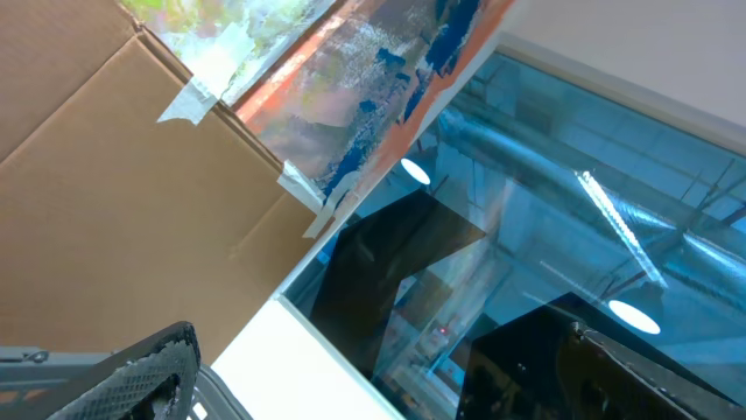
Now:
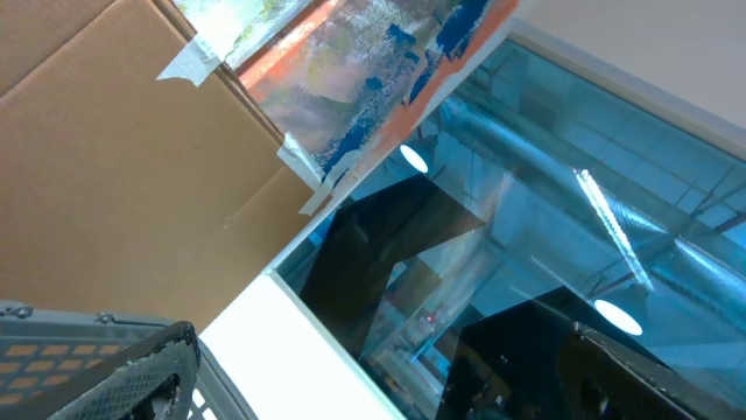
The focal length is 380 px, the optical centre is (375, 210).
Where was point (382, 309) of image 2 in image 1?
[394, 325]
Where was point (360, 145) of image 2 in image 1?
[359, 166]
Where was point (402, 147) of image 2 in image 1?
[403, 161]
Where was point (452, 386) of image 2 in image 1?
[471, 398]
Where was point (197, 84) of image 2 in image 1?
[196, 123]
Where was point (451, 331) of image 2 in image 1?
[465, 342]
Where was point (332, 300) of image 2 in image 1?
[341, 321]
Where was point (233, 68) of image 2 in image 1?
[230, 104]
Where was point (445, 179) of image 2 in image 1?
[448, 189]
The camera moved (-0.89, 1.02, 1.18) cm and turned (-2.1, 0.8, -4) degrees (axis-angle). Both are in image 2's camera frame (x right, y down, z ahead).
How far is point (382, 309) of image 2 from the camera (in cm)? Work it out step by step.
Same point in image 1: (394, 325)
Lens distortion: small
Corrected for the turn = (394, 325) rotated by (2.1, -0.8, 4) degrees = (381, 311)
Disparity in y = 311 − 309 = 2 px, too small to triangulate
Depth by eye ≈ 87.1 cm
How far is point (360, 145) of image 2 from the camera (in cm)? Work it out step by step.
Same point in image 1: (359, 166)
Lens distortion: small
Corrected for the turn = (359, 166) rotated by (2.1, -0.8, 4) degrees = (357, 151)
Disparity in y = 151 − 145 = 6 px, too small to triangulate
Depth by eye ≈ 87.9 cm
